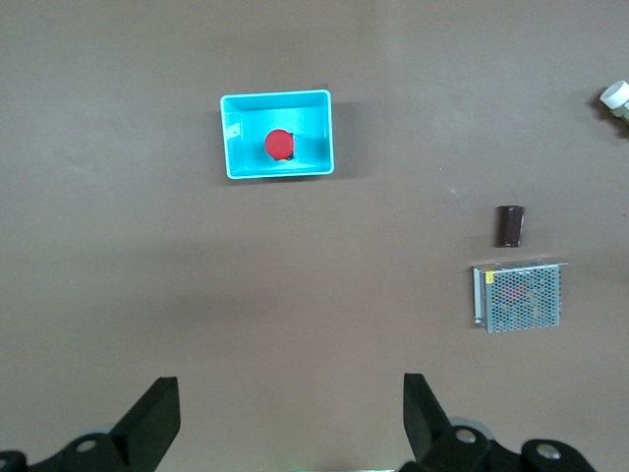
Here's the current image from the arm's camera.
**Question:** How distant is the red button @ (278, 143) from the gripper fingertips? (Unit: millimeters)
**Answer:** About 376 mm straight-line.

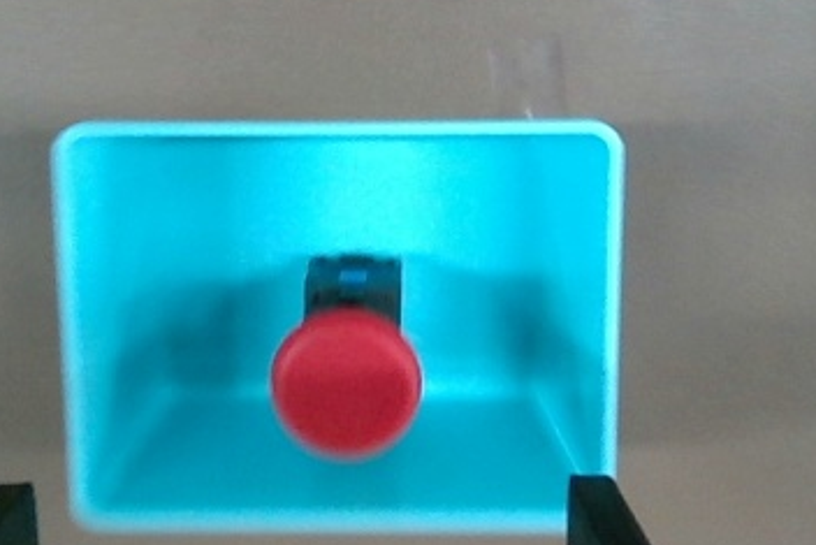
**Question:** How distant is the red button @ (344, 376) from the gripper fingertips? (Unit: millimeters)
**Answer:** About 54 mm straight-line.

